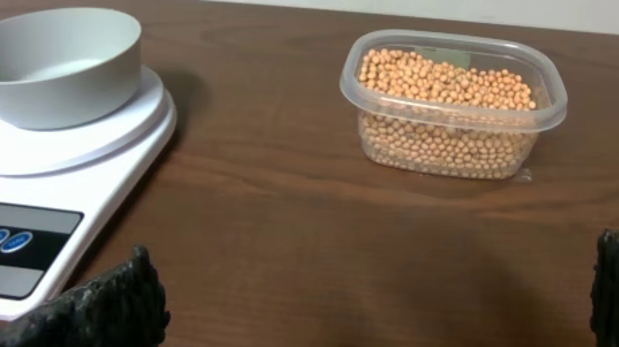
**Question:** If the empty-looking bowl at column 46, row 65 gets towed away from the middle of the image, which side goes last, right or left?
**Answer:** Right.

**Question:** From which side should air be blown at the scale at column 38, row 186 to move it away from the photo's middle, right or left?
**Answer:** Right.

